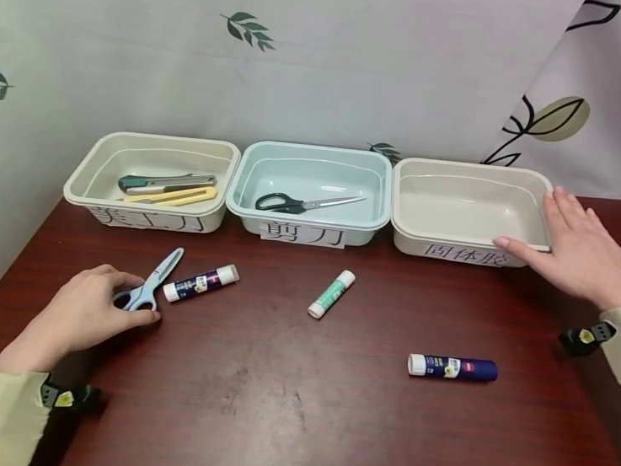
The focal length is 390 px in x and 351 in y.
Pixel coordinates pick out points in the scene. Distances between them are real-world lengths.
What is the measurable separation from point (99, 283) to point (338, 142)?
1.297ft

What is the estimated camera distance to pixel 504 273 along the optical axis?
553mm

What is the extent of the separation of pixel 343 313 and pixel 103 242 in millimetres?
365

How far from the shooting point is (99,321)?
411mm

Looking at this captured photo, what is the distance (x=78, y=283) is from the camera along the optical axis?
16.79 inches

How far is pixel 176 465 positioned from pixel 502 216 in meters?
0.567

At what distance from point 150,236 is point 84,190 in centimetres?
11.8

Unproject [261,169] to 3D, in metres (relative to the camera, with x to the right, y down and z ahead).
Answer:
(-0.079, -0.116, 0.629)

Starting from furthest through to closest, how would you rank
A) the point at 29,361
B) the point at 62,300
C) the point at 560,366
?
the point at 560,366, the point at 62,300, the point at 29,361

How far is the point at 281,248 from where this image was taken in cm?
57.3

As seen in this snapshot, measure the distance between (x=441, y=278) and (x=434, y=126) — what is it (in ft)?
0.805

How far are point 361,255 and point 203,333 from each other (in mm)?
247

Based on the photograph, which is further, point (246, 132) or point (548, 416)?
point (246, 132)

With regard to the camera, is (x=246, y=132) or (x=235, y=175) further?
(x=246, y=132)

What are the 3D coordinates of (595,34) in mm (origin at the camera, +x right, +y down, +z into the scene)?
(319, -246, 429)

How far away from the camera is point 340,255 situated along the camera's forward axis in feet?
1.872

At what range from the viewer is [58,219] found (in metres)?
0.589

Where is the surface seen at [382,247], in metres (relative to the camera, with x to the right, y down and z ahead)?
(0.107, 0.023, 0.577)

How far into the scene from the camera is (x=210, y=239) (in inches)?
22.77

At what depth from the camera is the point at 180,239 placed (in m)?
0.576

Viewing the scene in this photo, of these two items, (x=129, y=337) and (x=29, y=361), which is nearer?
(x=29, y=361)

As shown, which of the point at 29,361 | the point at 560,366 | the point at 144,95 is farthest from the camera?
the point at 144,95

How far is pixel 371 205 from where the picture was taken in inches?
23.35
